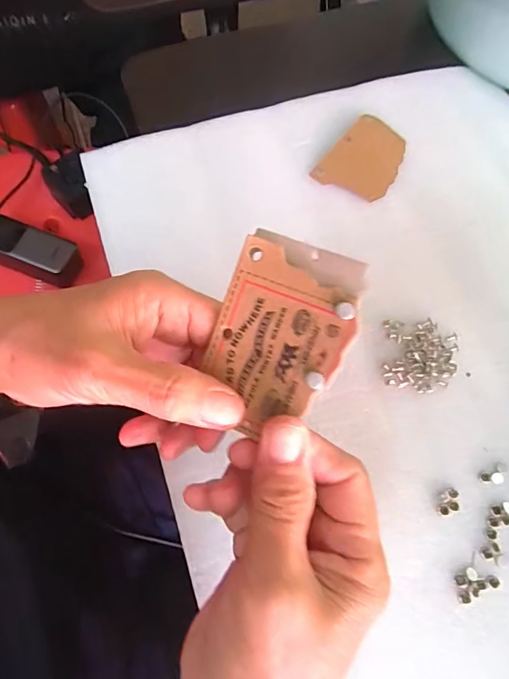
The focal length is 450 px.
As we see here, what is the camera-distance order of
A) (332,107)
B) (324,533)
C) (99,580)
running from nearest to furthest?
1. (324,533)
2. (99,580)
3. (332,107)

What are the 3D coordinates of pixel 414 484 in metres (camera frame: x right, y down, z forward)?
(0.095, 0.087, 0.281)

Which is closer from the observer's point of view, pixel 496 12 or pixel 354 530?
pixel 354 530

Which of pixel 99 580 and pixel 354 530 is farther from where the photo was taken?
pixel 99 580

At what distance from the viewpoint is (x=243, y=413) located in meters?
0.188

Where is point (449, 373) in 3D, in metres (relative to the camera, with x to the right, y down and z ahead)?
(0.126, 0.022, 0.306)

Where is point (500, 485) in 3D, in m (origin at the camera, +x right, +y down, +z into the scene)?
(0.146, 0.087, 0.283)

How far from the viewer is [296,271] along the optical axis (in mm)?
188

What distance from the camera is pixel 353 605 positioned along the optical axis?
0.169 metres

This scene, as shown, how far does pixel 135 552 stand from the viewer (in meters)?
0.370

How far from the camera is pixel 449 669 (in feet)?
0.824

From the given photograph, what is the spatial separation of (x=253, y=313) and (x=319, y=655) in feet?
0.414

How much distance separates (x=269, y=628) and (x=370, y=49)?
1.725ft

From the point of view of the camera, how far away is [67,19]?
2.168ft

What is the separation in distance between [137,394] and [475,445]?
0.222 m

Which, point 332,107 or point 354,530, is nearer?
point 354,530

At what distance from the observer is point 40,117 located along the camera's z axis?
0.840m

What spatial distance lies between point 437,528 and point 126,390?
20.6 cm

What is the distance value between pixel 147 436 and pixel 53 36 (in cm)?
77.6

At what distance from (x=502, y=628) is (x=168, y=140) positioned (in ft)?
1.271

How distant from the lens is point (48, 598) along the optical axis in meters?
0.298

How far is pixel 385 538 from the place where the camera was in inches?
10.57

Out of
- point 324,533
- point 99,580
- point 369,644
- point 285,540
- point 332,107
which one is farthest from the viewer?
point 332,107
